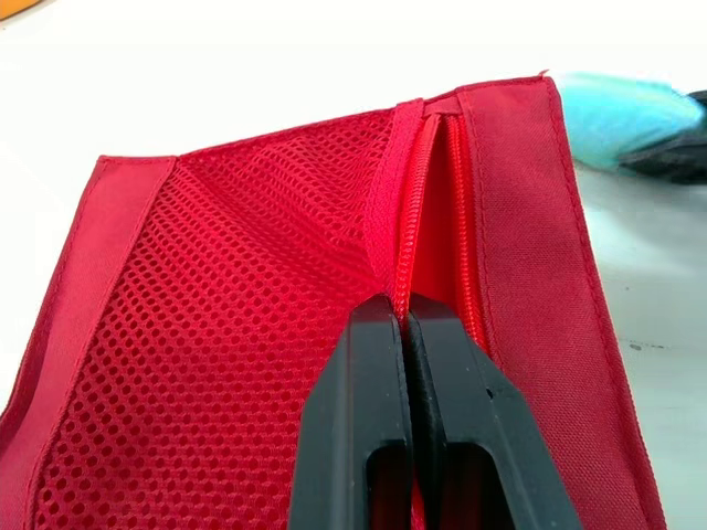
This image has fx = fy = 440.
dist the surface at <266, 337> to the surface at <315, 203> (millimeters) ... 44
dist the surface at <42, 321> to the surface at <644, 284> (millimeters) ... 226
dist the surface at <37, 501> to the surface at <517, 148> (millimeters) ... 159
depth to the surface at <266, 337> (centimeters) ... 12.0
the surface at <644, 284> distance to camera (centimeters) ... 17.5
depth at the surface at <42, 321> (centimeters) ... 14.7
